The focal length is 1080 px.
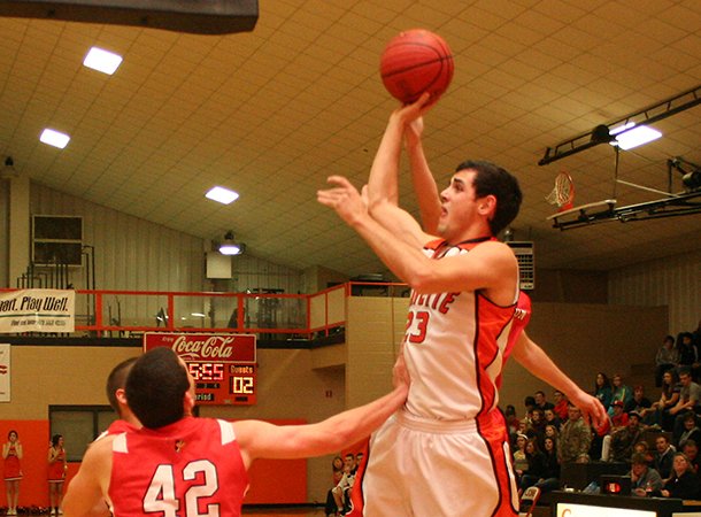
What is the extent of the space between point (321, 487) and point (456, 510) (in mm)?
17771

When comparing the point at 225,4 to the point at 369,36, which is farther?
the point at 369,36

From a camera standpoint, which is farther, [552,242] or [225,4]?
[552,242]

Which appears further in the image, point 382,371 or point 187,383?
point 382,371

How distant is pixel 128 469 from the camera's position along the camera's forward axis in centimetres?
309

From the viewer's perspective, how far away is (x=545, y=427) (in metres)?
15.6

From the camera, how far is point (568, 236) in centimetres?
1984

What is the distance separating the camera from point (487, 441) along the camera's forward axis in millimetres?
3607

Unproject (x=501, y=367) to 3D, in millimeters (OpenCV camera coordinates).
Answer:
(529, 380, 3779)

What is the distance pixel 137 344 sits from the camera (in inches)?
794

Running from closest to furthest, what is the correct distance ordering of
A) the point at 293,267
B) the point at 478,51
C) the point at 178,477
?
1. the point at 178,477
2. the point at 478,51
3. the point at 293,267

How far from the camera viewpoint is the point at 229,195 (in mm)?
22547

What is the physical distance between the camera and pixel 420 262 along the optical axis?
3443 mm

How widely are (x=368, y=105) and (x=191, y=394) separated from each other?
13009mm

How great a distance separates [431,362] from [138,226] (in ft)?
75.6

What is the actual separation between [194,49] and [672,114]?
6.87 metres

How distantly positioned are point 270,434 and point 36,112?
18560mm

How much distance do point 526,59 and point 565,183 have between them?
8.55 ft

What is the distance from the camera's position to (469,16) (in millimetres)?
12438

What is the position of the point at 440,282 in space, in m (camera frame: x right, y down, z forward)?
(0.29, 0.08, 3.44)

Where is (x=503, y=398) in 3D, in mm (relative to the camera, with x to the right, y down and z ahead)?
(2836, 2581, 19953)

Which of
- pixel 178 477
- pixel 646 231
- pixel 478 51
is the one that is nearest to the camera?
pixel 178 477

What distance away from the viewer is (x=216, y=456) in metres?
3.12
